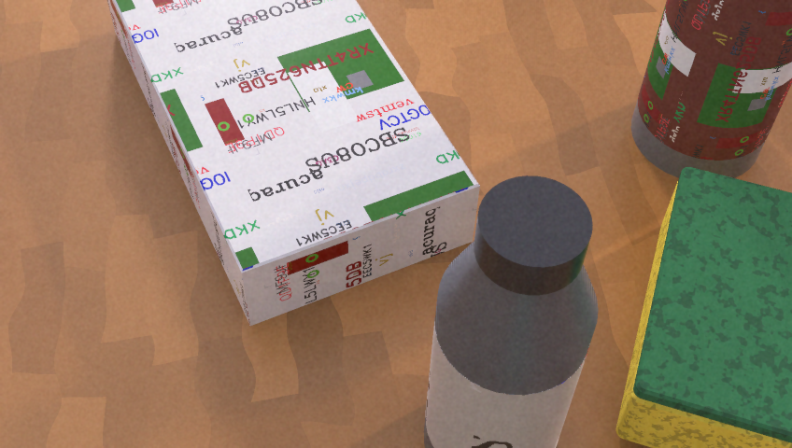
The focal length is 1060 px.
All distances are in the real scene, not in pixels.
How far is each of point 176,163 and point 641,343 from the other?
205mm

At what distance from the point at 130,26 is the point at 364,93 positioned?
107 millimetres

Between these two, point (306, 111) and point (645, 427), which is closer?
point (645, 427)

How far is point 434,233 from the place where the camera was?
1.356 feet

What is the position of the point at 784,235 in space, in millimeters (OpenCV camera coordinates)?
(143, 4, 390)

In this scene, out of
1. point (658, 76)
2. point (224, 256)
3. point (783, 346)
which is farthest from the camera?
point (658, 76)

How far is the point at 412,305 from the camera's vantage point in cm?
41.2

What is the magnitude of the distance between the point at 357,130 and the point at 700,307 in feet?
0.479

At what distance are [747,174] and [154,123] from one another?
25.9cm

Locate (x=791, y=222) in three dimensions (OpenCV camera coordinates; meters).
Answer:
(0.147, -0.001, 0.394)

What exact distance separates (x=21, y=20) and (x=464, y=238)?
243 millimetres

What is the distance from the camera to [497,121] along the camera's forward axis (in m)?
0.472

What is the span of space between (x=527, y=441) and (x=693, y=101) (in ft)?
0.545

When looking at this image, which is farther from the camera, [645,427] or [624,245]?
[624,245]

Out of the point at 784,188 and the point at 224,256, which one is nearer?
the point at 224,256

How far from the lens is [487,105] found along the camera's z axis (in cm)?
47.8

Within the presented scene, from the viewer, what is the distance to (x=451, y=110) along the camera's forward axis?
0.475 meters

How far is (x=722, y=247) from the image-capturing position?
0.386 meters

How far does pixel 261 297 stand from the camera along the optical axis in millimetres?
393

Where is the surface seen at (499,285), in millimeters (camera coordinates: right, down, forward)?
(27, 16, 279)

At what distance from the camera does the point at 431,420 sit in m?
0.352

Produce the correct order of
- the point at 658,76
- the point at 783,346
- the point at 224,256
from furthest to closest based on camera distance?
the point at 658,76, the point at 224,256, the point at 783,346

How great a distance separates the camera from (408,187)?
400 mm
